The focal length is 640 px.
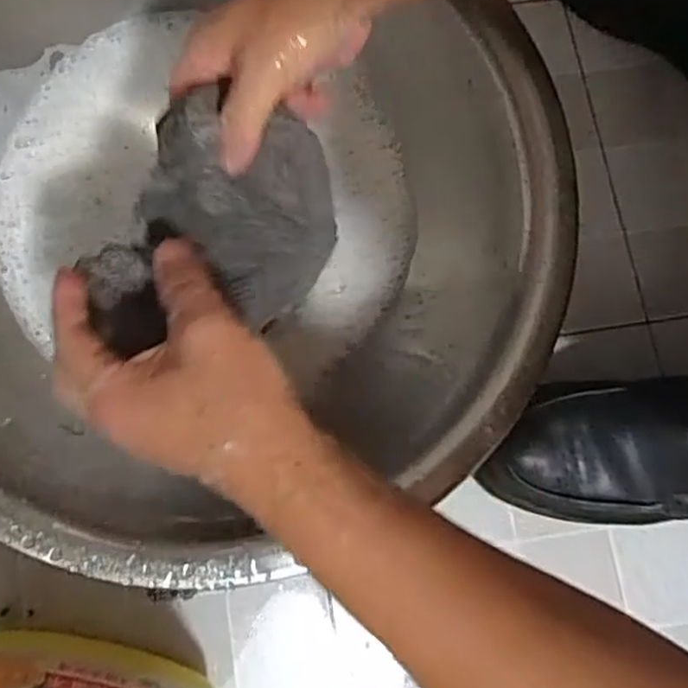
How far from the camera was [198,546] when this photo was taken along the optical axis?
376 mm

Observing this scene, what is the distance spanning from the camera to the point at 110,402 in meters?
0.281

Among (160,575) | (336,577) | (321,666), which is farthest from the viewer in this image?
(321,666)

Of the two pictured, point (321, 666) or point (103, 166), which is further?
point (321, 666)

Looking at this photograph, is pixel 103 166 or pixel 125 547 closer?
pixel 125 547

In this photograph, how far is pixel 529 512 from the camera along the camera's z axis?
1.829 feet

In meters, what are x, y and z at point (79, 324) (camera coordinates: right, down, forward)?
(-0.134, -0.011, 0.306)

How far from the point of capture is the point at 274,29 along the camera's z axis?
31.4 centimetres

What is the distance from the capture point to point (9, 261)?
0.465 m

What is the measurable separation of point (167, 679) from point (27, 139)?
0.406m

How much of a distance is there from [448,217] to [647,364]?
197 millimetres

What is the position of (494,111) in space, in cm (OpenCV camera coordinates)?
(11.7, -19.1, 51.8)

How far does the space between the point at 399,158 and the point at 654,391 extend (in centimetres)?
25.2

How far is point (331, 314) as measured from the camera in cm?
52.1

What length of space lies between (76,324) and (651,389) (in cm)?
41.9

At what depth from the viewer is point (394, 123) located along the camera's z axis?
0.520 m

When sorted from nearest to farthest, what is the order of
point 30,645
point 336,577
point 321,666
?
1. point 336,577
2. point 30,645
3. point 321,666

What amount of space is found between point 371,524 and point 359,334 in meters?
0.259

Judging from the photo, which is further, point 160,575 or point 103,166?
point 103,166

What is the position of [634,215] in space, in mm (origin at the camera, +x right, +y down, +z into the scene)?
(245, -121, 603)

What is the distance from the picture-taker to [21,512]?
13.69 inches

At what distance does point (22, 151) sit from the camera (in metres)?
0.462

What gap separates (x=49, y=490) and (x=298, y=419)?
0.181 metres
